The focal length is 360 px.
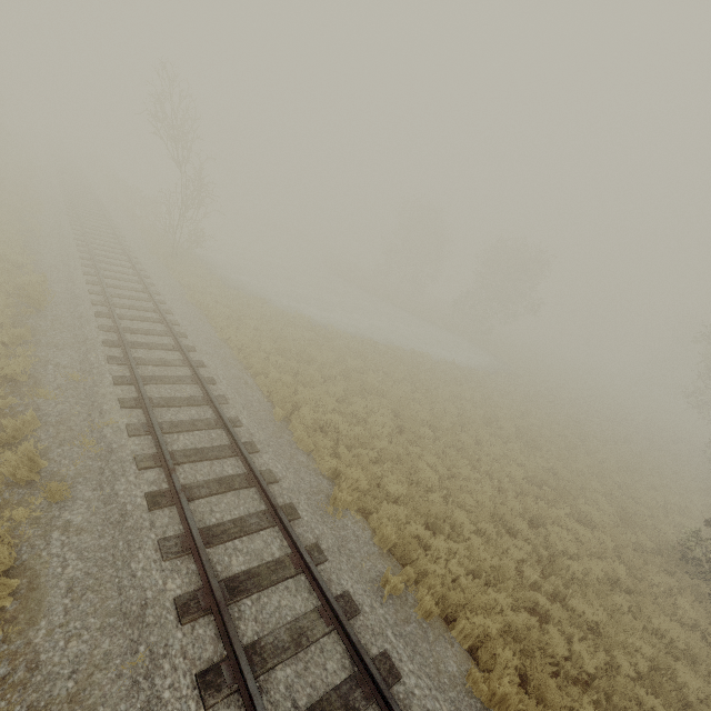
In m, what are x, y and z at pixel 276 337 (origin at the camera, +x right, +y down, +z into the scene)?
(-3.68, -0.85, 16.45)

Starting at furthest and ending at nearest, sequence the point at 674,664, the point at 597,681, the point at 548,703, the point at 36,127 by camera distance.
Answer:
the point at 36,127, the point at 674,664, the point at 597,681, the point at 548,703

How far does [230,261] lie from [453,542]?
26.9 metres

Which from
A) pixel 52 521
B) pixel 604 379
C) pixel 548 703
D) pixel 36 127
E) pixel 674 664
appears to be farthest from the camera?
pixel 36 127

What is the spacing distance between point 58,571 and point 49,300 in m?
9.85

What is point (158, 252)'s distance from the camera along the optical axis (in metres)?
20.2

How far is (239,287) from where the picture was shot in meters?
23.2

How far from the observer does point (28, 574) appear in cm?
479

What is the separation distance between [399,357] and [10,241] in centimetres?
1786

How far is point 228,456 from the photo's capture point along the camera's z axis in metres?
7.80

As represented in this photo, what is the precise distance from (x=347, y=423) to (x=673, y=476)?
21.8 m

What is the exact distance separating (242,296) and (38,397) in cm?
1328

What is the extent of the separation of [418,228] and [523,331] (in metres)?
34.8

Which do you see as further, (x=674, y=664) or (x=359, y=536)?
(x=674, y=664)

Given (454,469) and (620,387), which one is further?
(620,387)

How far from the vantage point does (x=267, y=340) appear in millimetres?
15430

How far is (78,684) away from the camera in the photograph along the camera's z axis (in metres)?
3.98

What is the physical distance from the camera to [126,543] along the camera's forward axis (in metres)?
5.45

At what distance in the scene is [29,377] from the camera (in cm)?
810

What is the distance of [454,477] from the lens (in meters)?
11.7
